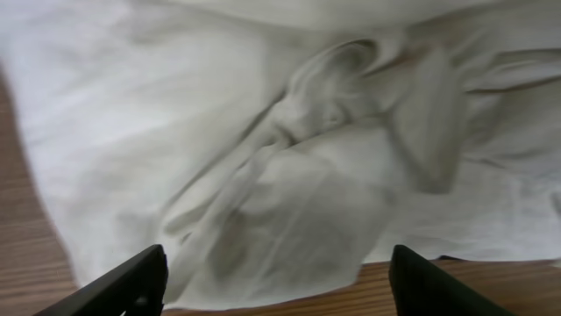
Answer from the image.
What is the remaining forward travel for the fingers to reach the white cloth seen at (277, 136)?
About 0.080 m.
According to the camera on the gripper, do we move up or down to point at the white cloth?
Needs to go up.
